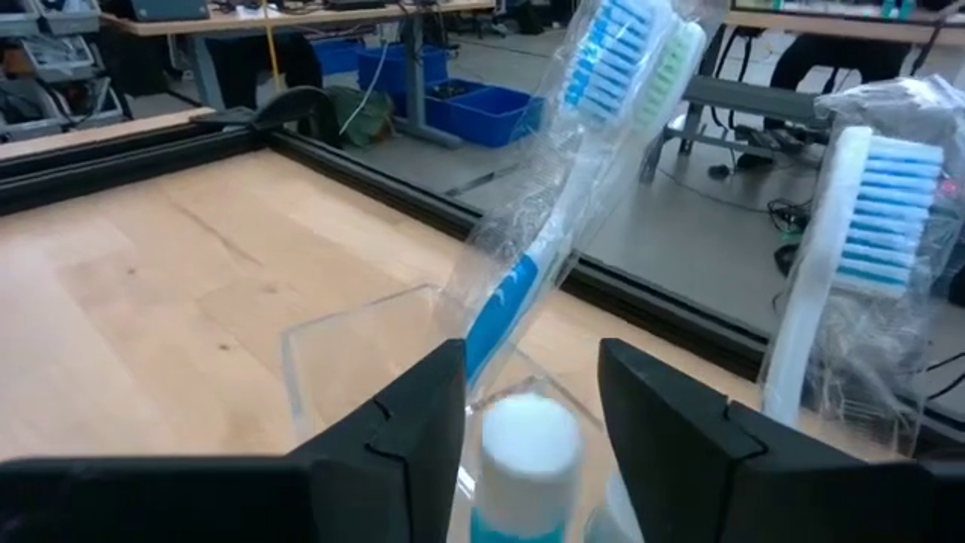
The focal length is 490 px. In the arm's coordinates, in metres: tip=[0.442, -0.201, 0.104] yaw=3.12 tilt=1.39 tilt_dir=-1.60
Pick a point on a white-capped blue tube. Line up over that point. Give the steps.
White-capped blue tube: pixel (528, 468)
Spot straight below the gripper: below the image
Gap right in the image ≈ -0.003 m
Gap up in the image ≈ -0.026 m (measured parallel to the ground, though from here the point appears above the landing spot)
Image right, in the arm's axes = (cos(yaw), sin(yaw)) = (cos(3.12), sin(3.12)) = (-1.000, 0.022)
Image up, in the arm's axes = (-sin(yaw), cos(yaw)) = (-0.022, -1.000)
Move = gap right * image right + gap up * image up = -0.003 * (-1.000, 0.022) + (-0.026) * (-0.022, -1.000) = (0.004, 0.026) m
Target = tip + move = (0.442, -0.201) + (0.004, 0.026) = (0.446, -0.175) m
Distance to move = sqrt(0.004^2 + 0.026^2) = 0.026 m
Already lined up (within 0.02 m)? 0.026 >= 0.02, so no
